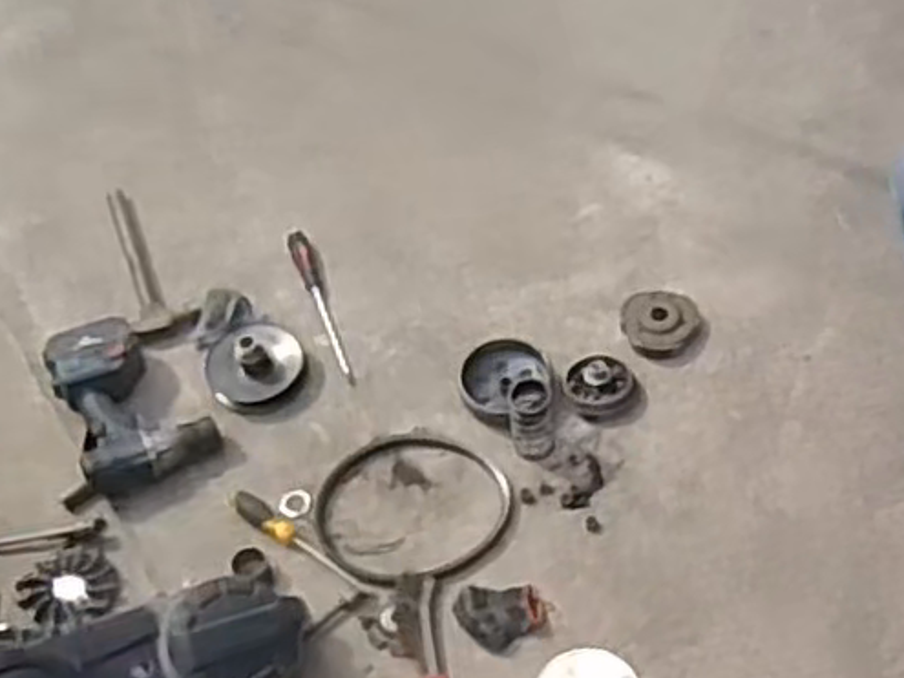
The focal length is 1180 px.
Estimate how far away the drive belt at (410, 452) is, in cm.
151.6
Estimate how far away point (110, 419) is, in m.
1.504
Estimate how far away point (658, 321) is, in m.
1.644
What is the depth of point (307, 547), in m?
1.456
